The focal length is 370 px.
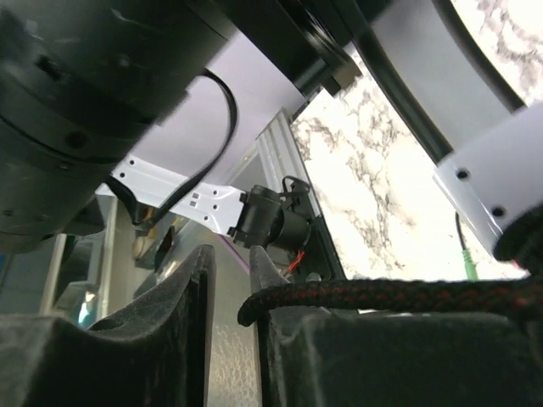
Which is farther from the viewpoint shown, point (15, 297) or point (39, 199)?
point (15, 297)

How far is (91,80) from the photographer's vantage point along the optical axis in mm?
86

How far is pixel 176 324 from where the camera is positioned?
0.09m

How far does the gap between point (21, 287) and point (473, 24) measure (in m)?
2.15

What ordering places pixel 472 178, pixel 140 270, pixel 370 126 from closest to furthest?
pixel 472 178 < pixel 370 126 < pixel 140 270

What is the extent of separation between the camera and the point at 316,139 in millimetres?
650

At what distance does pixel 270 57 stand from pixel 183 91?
2.9cm

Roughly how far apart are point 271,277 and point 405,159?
1.417ft

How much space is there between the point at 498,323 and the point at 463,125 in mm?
115

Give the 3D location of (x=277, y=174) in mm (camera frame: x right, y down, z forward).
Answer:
(9, -56, 710)

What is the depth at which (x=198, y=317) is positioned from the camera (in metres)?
0.11

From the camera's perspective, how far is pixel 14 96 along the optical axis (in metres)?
0.09

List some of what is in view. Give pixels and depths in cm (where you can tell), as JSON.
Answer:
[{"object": "white yoke", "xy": [511, 170], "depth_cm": 11.9}, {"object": "braided black cord", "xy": [409, 293]}]

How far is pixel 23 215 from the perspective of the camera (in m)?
0.11

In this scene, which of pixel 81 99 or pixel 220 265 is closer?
pixel 81 99

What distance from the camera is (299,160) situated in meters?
0.67

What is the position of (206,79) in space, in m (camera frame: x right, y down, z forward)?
(-0.121, -0.230, 0.676)

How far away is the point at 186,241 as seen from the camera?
93.4cm
